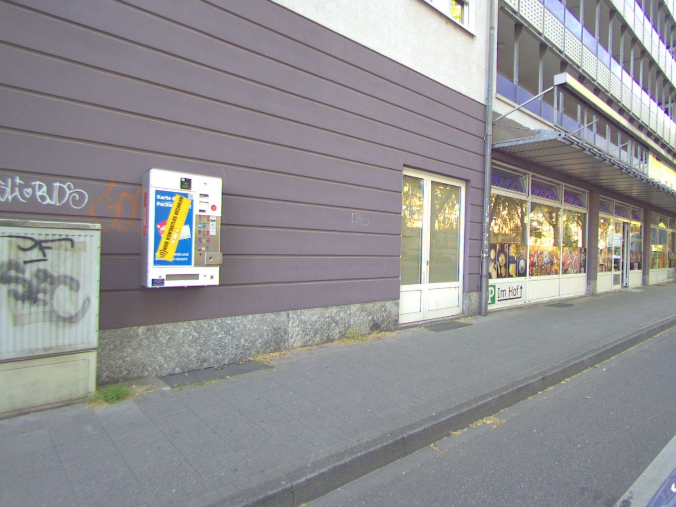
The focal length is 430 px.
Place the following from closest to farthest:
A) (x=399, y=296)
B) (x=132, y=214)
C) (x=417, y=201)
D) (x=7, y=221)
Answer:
(x=7, y=221), (x=132, y=214), (x=399, y=296), (x=417, y=201)

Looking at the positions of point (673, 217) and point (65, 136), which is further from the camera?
point (673, 217)

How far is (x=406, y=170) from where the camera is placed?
6.70 metres

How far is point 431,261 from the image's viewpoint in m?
7.33

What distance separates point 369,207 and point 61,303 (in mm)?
3830

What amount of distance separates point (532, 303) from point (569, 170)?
3609mm

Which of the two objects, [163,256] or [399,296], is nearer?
[163,256]

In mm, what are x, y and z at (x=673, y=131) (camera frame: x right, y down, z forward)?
(15392, -5387, 19113)

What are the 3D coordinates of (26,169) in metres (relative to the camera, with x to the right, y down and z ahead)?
(-2.48, -0.64, 3.50)

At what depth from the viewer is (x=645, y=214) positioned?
1655cm

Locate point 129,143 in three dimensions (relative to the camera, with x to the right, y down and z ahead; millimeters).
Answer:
(-1893, -965, 3955)

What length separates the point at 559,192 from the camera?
11081 mm

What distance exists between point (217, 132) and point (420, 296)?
4.12m

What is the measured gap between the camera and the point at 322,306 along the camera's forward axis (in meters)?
5.51

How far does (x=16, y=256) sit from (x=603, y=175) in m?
12.6

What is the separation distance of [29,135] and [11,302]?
4.16ft

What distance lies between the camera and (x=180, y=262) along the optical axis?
402 centimetres

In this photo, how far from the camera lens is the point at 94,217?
12.4 feet

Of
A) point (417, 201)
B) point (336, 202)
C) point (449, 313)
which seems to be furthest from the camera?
point (449, 313)

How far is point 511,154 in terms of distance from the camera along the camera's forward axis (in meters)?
8.77

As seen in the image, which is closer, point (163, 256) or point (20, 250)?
point (20, 250)

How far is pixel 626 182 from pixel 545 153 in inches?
211

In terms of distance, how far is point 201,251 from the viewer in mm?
4128
